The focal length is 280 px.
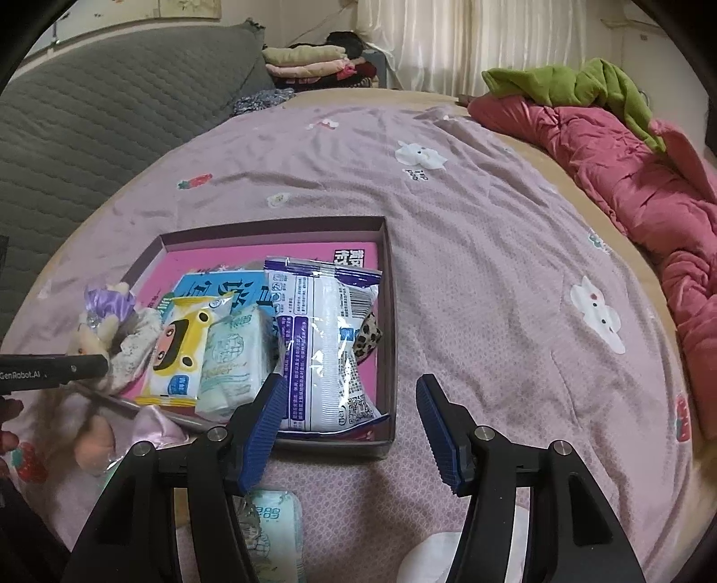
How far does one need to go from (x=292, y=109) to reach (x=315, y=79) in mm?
891

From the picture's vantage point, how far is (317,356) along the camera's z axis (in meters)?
0.140

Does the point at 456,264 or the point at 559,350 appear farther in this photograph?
the point at 456,264

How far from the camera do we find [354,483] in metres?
0.141

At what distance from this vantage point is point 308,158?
442 millimetres

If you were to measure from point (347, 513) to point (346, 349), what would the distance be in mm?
100

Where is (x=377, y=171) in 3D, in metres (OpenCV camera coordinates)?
(0.036, -0.210, 0.391)

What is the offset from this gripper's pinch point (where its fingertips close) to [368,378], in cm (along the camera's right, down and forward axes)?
(0.9, 1.2, 5.3)

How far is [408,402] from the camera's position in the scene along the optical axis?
17.6 centimetres

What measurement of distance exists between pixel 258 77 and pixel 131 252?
1.445 metres

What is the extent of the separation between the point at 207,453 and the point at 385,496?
0.383 feet

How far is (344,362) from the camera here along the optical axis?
14.4 centimetres

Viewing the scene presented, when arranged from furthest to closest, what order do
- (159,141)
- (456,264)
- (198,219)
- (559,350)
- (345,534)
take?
(159,141) → (198,219) → (456,264) → (559,350) → (345,534)

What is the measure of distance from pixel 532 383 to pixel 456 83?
8.891ft

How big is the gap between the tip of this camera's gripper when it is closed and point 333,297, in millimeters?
56

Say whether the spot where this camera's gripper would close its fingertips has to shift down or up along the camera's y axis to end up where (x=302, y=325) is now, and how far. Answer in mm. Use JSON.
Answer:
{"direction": "up", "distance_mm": 27}

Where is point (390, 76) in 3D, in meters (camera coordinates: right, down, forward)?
(0.325, -2.040, 1.807)

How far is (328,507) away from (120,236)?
503 millimetres

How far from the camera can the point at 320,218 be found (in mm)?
284

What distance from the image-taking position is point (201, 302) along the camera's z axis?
0.720 feet

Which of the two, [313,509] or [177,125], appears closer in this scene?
[313,509]

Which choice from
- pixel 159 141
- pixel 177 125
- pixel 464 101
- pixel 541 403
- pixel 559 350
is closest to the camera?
pixel 541 403

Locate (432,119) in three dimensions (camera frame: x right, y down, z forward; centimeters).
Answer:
(21.5, -51.0, 60.6)

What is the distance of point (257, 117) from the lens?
2.287 ft

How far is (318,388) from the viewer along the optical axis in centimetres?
13.3

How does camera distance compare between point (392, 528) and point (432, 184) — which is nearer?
point (392, 528)

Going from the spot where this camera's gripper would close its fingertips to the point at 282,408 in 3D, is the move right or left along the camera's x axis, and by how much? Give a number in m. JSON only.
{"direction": "left", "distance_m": 0.031}
